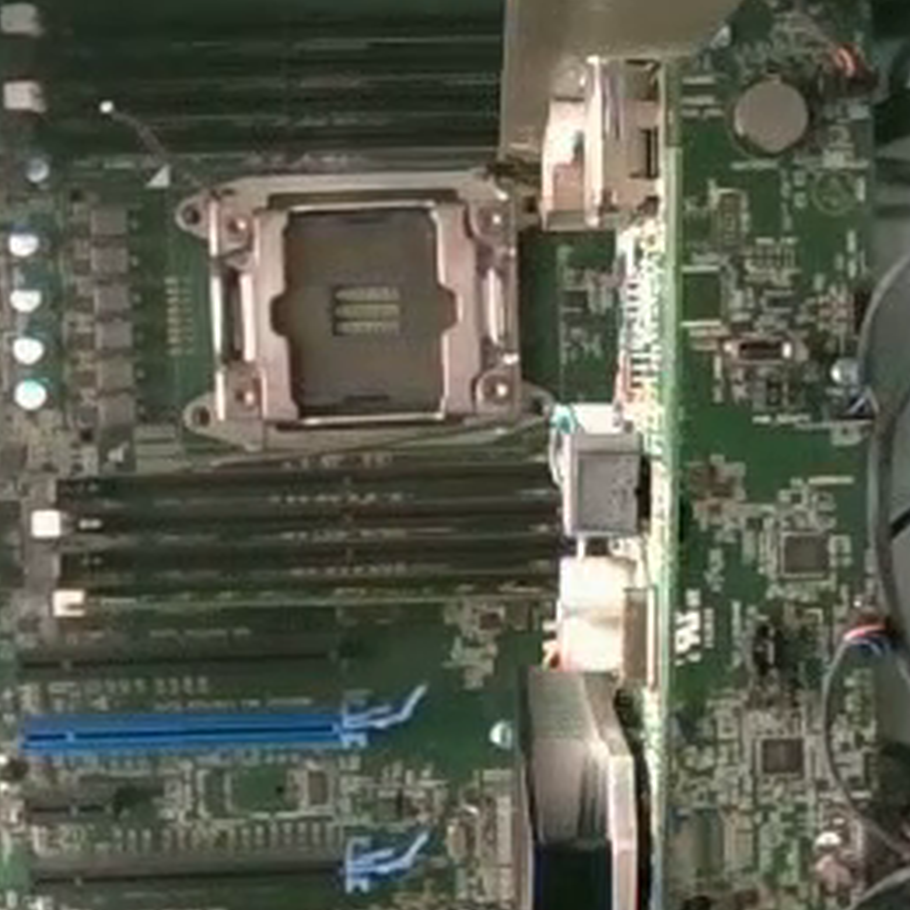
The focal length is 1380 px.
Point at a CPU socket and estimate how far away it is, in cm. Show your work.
Position in the image: (362, 288)
Edges: (216, 313), (514, 308)
Size in pixels = √((514 - 216)² + (313 - 308)²) = 298 px
Physical size ≈ 8.2 cm
Depth = focal length × physical size / size in pixels = 1380 × 8.2 / 298 = 38.0 cm
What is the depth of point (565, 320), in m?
0.386
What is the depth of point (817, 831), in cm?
39.9
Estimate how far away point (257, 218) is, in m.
0.376
